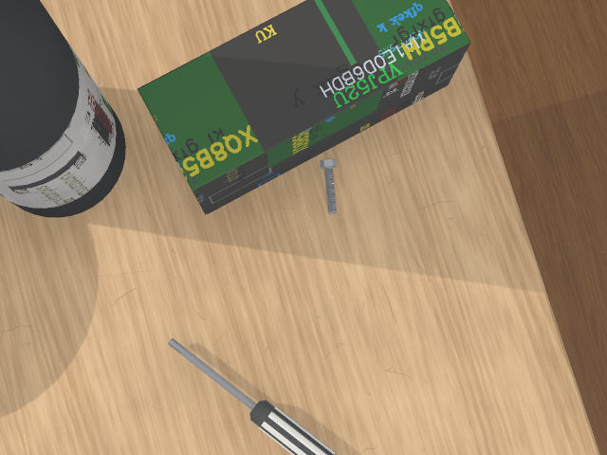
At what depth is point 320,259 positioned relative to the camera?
691 mm

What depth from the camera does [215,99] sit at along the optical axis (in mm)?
608

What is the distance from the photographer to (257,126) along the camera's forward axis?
0.606 metres

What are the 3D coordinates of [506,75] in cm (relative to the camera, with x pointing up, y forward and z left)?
(20.9, 149.7, -28.0)

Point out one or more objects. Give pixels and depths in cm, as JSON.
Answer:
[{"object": "box", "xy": [300, 88], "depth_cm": 61.0}]

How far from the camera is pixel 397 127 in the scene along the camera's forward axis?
703mm

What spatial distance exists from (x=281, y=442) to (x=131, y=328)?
0.387 ft

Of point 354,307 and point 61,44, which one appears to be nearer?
point 61,44

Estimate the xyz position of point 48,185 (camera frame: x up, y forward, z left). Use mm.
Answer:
(23, 596, 139)

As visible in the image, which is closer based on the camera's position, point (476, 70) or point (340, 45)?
point (340, 45)

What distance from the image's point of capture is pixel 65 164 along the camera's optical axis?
580 millimetres

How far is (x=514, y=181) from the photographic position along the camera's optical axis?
147.7cm

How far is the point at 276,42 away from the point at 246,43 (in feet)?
0.056

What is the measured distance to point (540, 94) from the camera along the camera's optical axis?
149.4 centimetres

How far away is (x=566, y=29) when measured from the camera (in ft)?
4.945

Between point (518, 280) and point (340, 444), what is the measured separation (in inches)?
6.02

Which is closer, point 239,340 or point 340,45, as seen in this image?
point 340,45

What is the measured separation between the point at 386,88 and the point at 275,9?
5.32 inches
